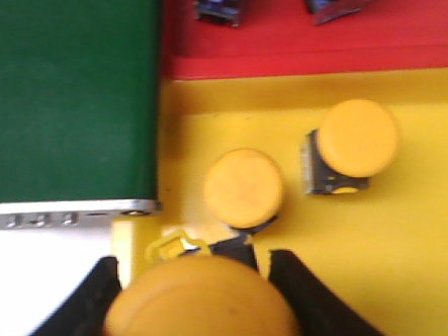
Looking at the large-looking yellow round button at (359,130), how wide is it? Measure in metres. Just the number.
0.04
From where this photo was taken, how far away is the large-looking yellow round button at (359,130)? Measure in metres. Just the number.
0.23
